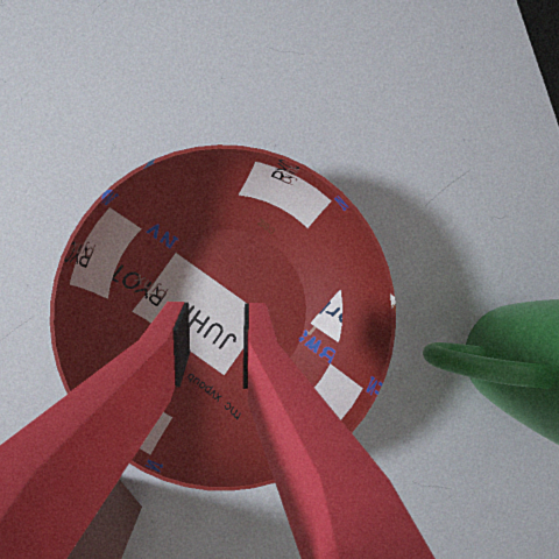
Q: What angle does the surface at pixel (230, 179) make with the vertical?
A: Approximately 31 deg.
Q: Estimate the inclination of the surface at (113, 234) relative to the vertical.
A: Approximately 29 deg.
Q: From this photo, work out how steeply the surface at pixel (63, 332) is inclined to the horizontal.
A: Approximately 84 deg.
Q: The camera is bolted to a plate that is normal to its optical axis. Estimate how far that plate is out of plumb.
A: Approximately 83 deg.
